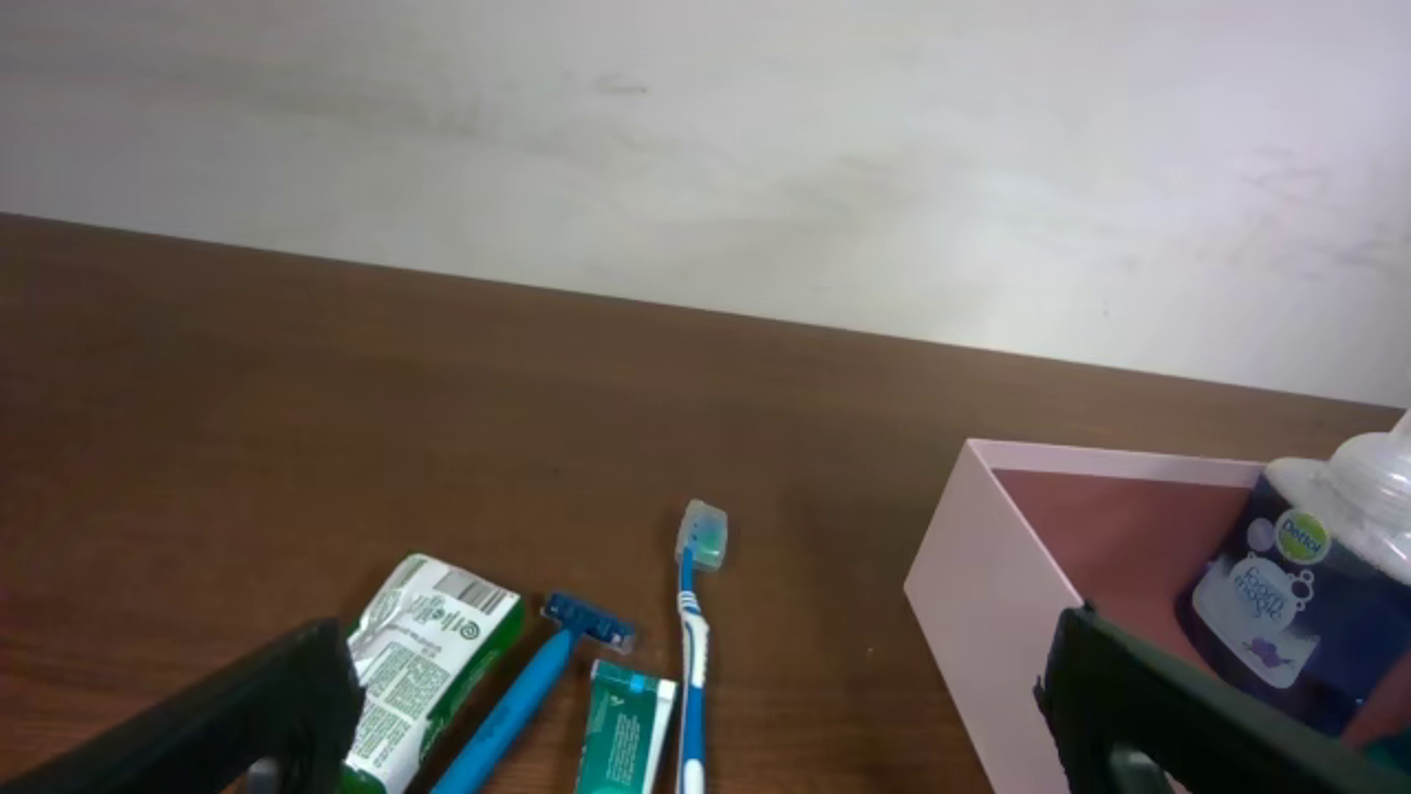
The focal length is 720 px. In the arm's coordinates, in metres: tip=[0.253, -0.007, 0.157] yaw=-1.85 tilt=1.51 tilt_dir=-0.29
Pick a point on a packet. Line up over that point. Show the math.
Packet: at (431, 660)
Where the gripper would land: below the image
Error right in the image ~ -0.073 m
Error up in the image ~ 0.103 m
Image right, in the arm's axes = (cos(yaw), sin(yaw)) = (cos(-1.85), sin(-1.85)) = (-0.276, -0.961)
Image up, in the arm's axes = (-sin(yaw), cos(yaw)) = (0.961, -0.276)
Move = error right * image right + error up * image up = -0.073 * (-0.276, -0.961) + 0.103 * (0.961, -0.276) = (0.119, 0.042) m
Goal = tip + move = (0.253, -0.007) + (0.119, 0.042) = (0.372, 0.035) m
Length of the move = sqrt(0.119**2 + 0.042**2) = 0.126 m
Lined up before the move (within 0.02 m)? 0.126 >= 0.02, so no
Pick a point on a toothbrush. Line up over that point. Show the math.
Toothbrush: at (695, 640)
Where the gripper would land: below the image
Error right in the image ~ 0.022 m
Error up in the image ~ 0.145 m
Image right, in the arm's axes = (cos(yaw), sin(yaw)) = (cos(-1.85), sin(-1.85)) = (-0.276, -0.961)
Image up, in the arm's axes = (-sin(yaw), cos(yaw)) = (0.961, -0.276)
Move = error right * image right + error up * image up = 0.022 * (-0.276, -0.961) + 0.145 * (0.961, -0.276) = (0.133, -0.061) m
Goal = tip + move = (0.253, -0.007) + (0.133, -0.061) = (0.386, -0.068) m
Length of the move = sqrt(0.133**2 + (-0.061)**2) = 0.146 m
Lined up before the move (within 0.02 m)? 0.146 >= 0.02, so no
